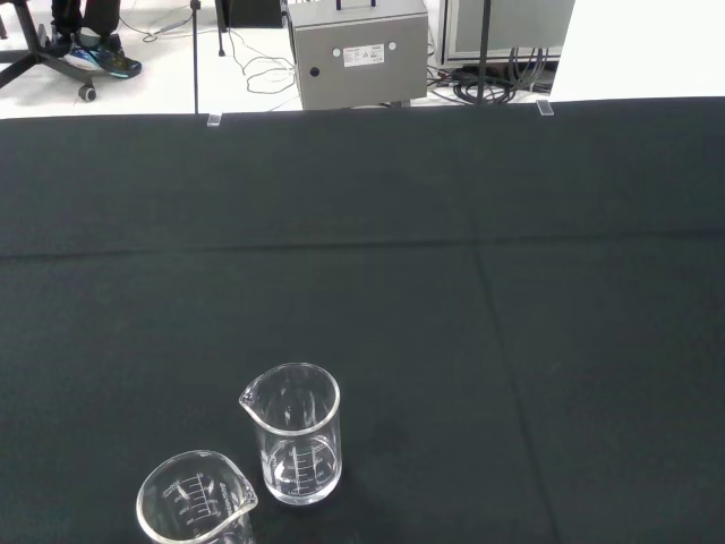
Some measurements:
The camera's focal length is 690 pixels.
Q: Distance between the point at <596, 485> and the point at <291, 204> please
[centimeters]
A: Straight line: 48.9 cm.
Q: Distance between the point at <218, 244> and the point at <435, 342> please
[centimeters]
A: Straight line: 29.0 cm.
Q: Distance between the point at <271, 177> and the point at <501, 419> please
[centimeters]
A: Straight line: 46.8 cm.
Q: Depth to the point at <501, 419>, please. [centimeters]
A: It's about 61.4 cm away.
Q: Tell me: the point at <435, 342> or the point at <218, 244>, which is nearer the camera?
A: That would be the point at <435, 342>.
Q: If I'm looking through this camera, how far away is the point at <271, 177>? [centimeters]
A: It's 91.8 cm away.
